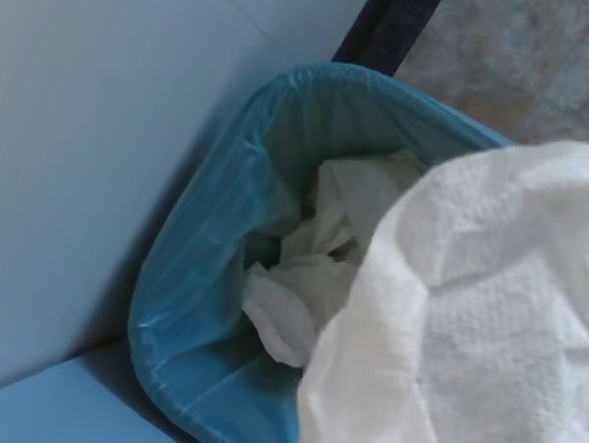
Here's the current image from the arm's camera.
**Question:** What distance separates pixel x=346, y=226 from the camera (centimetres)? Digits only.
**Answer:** 70.6

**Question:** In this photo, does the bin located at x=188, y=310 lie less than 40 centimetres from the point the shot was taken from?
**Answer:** No.

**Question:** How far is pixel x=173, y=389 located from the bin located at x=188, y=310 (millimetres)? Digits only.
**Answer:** 53

